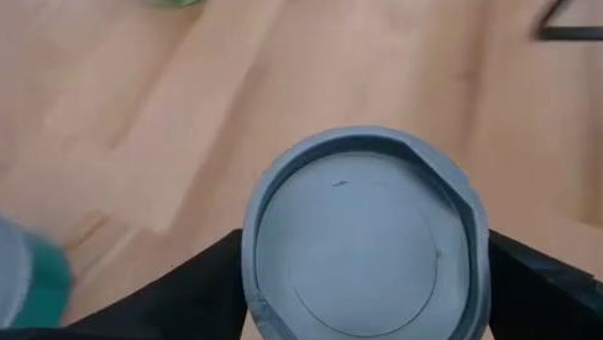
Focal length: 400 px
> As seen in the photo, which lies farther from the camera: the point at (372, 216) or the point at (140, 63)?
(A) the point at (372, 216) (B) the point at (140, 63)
B
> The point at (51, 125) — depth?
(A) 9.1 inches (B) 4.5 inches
A
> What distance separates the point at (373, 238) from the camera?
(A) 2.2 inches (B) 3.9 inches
B
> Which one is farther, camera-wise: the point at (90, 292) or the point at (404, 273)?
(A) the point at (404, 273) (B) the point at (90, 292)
B
